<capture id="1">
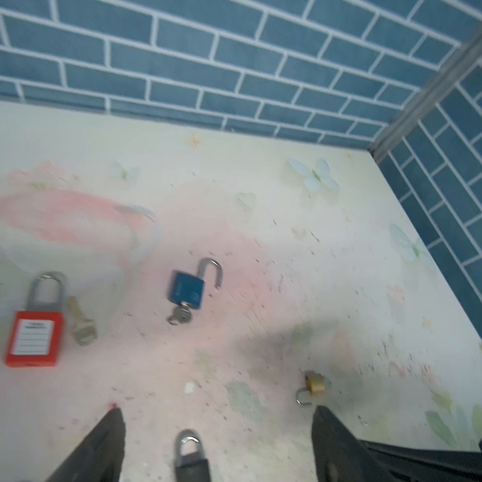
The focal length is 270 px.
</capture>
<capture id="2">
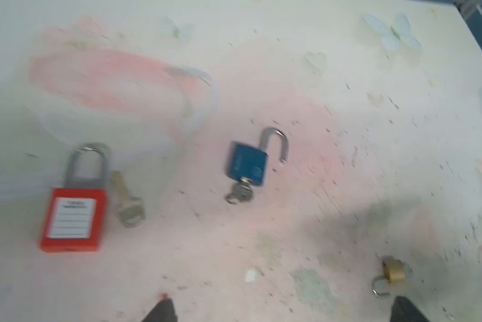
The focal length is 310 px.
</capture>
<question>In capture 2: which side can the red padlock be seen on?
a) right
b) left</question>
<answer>b)</answer>
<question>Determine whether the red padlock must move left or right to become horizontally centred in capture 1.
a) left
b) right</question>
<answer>b)</answer>
